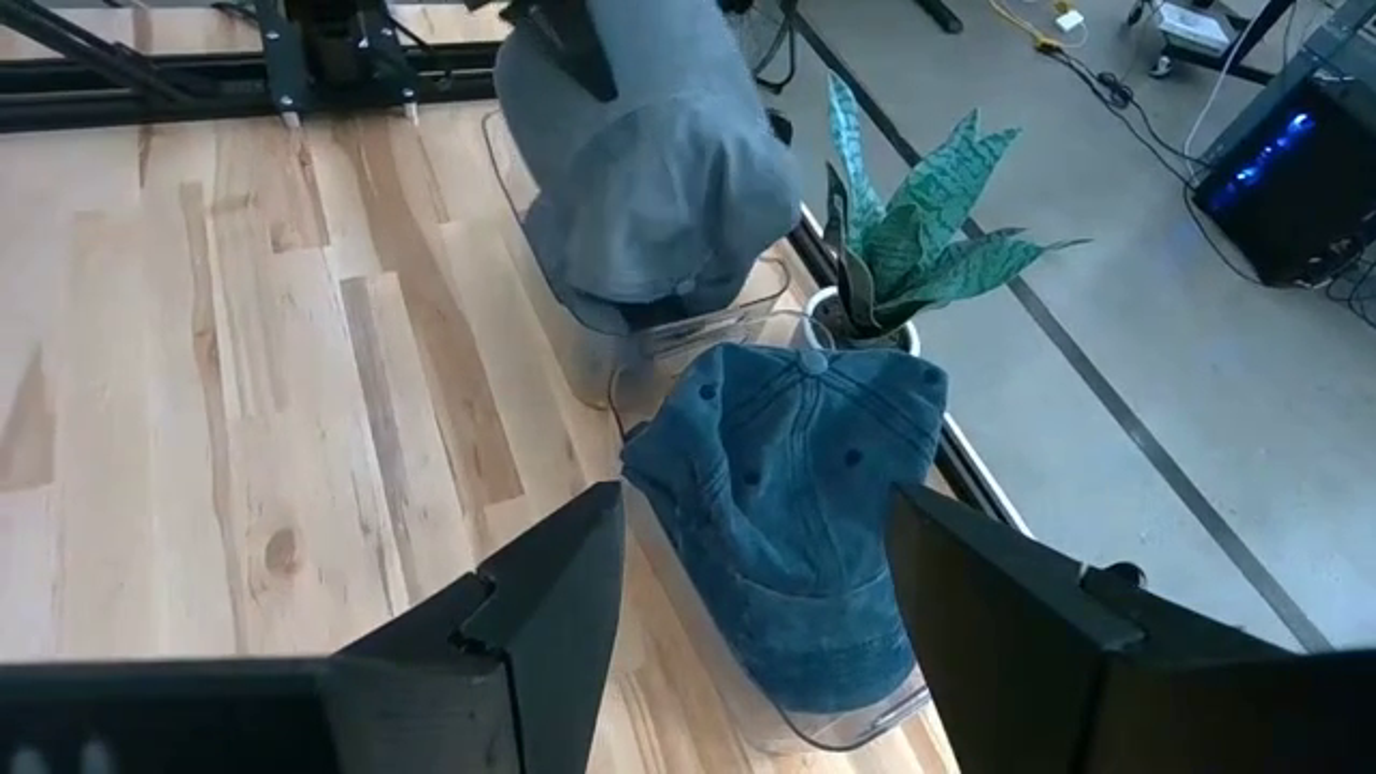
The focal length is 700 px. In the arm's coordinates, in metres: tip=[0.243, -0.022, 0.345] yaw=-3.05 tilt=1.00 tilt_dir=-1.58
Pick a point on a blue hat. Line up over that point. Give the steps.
Blue hat: at (807, 517)
Where the gripper would land: below the picture
Error right in the picture ≈ 0.091 m
Error up in the picture ≈ 0.129 m
Picture right, in the arm's axes = (cos(yaw), sin(yaw)) = (cos(-3.05), sin(-3.05)) = (-0.996, -0.091)
Picture up, in the arm's axes = (-sin(yaw), cos(yaw)) = (0.091, -0.996)
Move = error right × picture right + error up × picture up = 0.091 × (-0.996, -0.091) + 0.129 × (0.091, -0.996) = (-0.079, -0.137) m
New position = tip + move = (0.243, -0.022) + (-0.079, -0.137) = (0.164, -0.159) m
Length of the move = √((-0.079)² + (-0.137)²) = 0.158 m
Lined up already (within 0.02 m)? 0.158 ≥ 0.02, so no
